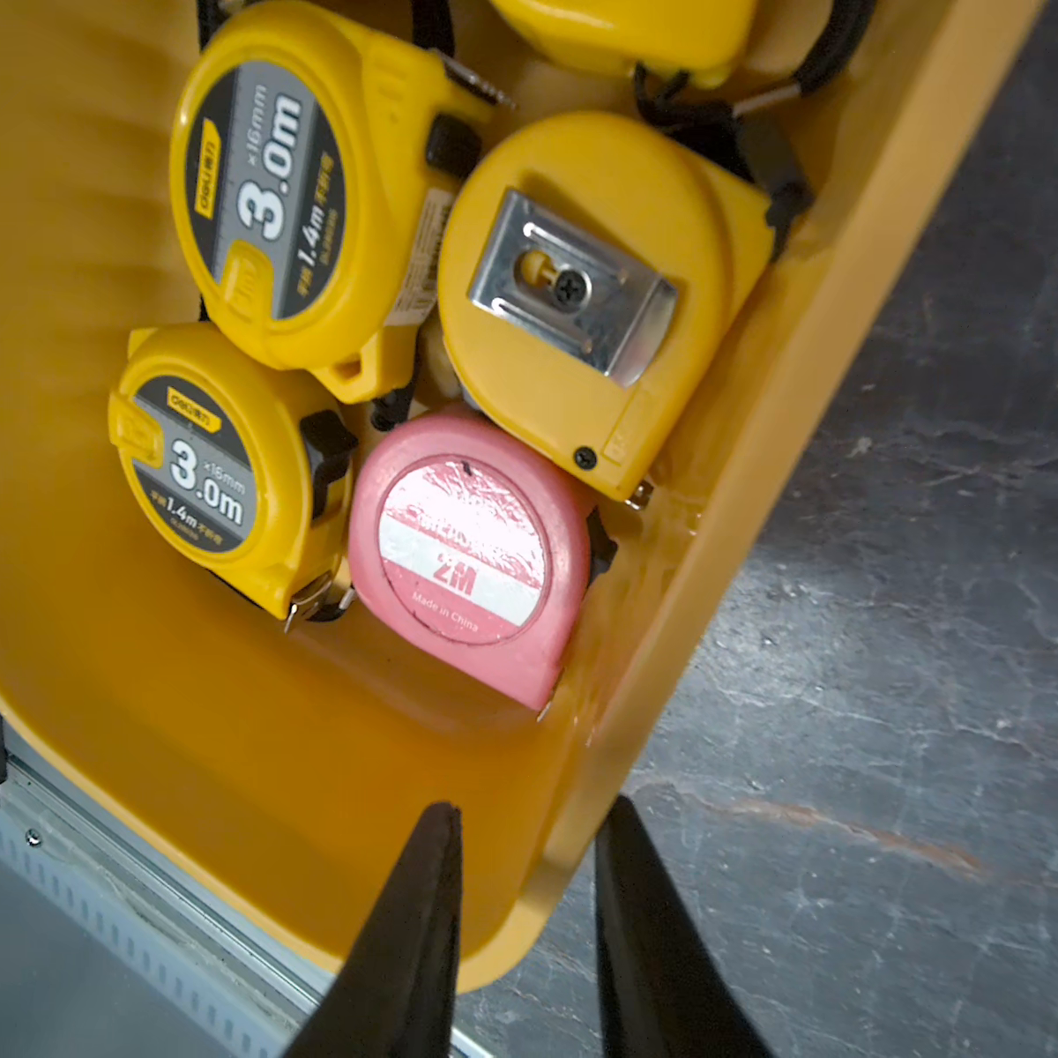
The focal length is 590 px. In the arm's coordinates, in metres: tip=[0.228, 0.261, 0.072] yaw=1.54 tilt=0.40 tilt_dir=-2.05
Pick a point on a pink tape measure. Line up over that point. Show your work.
Pink tape measure: pixel (467, 549)
Going straight down, the gripper lands at: (527, 854)
Error right in the picture ≈ -0.030 m
Error up in the picture ≈ 0.030 m
Picture right, in the arm's axes = (cos(yaw), sin(yaw)) = (cos(1.54), sin(1.54)) = (0.031, 1.000)
Picture up, in the arm's axes = (-sin(yaw), cos(yaw)) = (-1.000, 0.031)
Move = error right × picture right + error up × picture up = -0.030 × (0.031, 1.000) + 0.030 × (-1.000, 0.031) = (-0.031, -0.029) m
Target = tip + move = (0.228, 0.261) + (-0.031, -0.029) = (0.197, 0.232) m
Distance to move = √((-0.031)² + (-0.029)²) = 0.042 m
Lined up before the move (within 0.02 m)? 0.042 ≥ 0.02, so no
